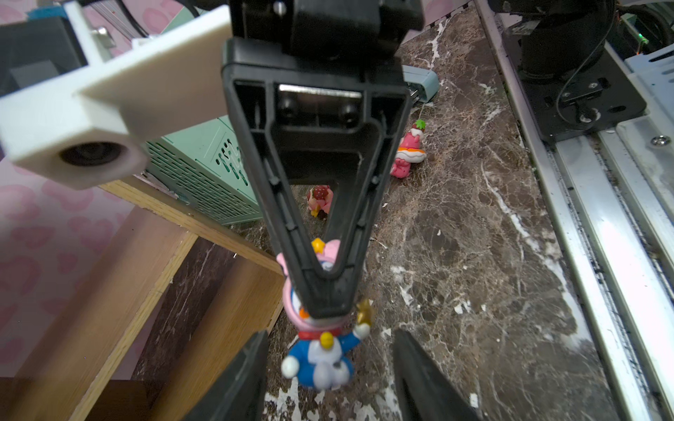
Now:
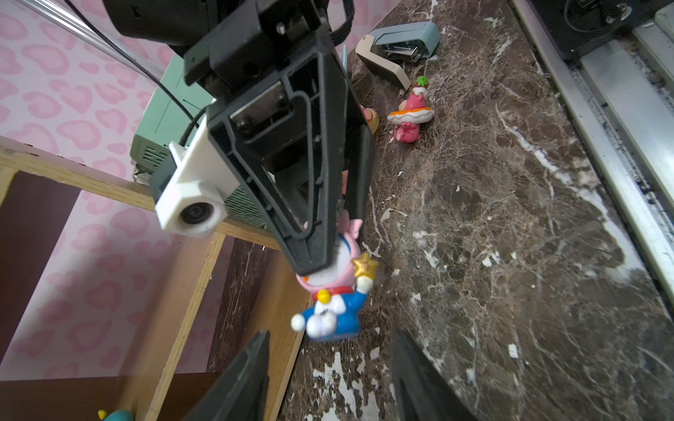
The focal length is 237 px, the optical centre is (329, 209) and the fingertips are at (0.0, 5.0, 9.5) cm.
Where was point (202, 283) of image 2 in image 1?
[160, 287]
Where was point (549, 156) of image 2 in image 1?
[523, 222]
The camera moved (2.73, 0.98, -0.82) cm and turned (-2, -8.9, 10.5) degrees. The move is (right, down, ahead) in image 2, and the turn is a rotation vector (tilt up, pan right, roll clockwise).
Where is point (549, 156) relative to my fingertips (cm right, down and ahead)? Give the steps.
Same point in image 1: (523, 222)
Lens distortion: small
With the camera's turn undone = (523, 222) rotated by (2, 8.9, -10.5) degrees = (592, 170)
Shift in x = 592 - 549 = 43 px
Pixels from centre = 592 - 329 = 263 px
Depth = (focal length × move right - pixels from centre × move ahead) / shift = (237 × 2.73 - 263 × (-0.82)) / 43 = (647.01 - (-215.66)) / 43 = 862.67 / 43 = 20.1 cm
Right of the camera ≈ 18.8 cm
Down from the camera ≈ -4.2 cm
Offset = (right, down, depth) - fingertips = (18.8, -4.2, 20.1) - (0.0, 5.0, 9.5) = (18.8, -9.2, 10.6) cm
Would the fingertips close on that exact spot? no
